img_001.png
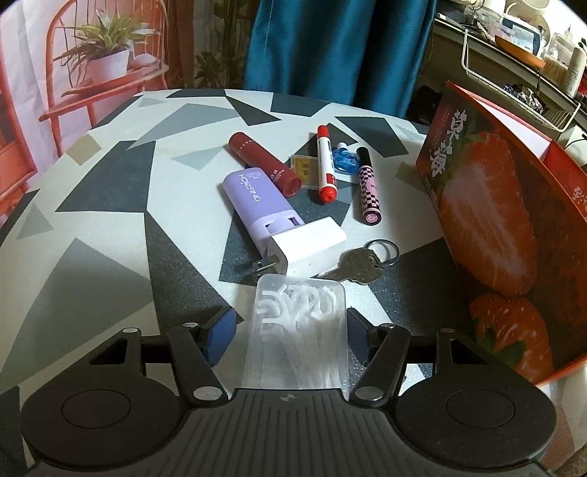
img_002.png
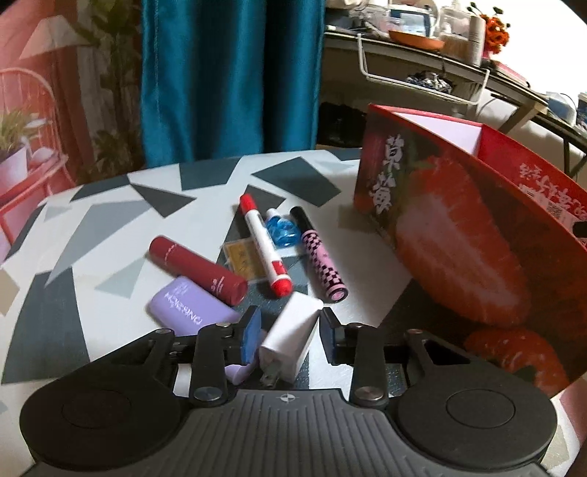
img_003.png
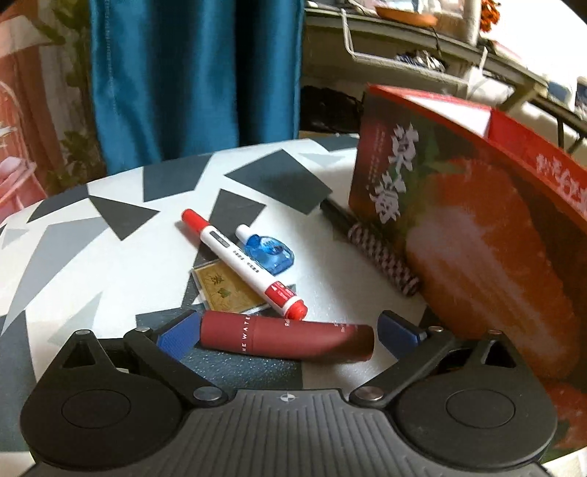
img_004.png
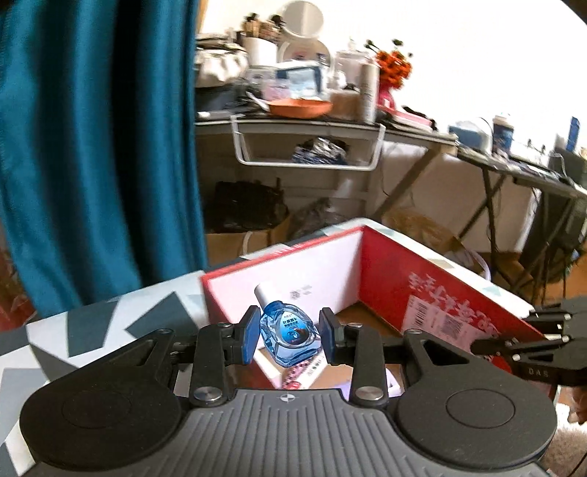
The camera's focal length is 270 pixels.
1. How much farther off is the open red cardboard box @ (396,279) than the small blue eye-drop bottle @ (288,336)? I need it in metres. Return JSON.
{"estimate_m": 0.193}
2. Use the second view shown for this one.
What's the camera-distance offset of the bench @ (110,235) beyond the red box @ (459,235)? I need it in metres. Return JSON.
{"estimate_m": 0.088}
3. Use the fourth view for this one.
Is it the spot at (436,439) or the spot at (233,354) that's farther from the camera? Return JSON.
{"estimate": "spot at (233,354)"}
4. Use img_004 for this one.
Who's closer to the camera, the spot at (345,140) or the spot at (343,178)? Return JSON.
{"estimate": "spot at (345,140)"}
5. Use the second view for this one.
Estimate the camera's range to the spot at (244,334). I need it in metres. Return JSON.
{"estimate_m": 0.104}
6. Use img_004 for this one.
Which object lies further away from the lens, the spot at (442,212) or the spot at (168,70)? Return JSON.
{"estimate": "spot at (442,212)"}
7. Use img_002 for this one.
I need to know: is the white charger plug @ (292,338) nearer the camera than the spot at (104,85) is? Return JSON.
{"estimate": true}
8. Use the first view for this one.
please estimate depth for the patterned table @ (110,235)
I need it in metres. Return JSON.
{"estimate_m": 0.193}
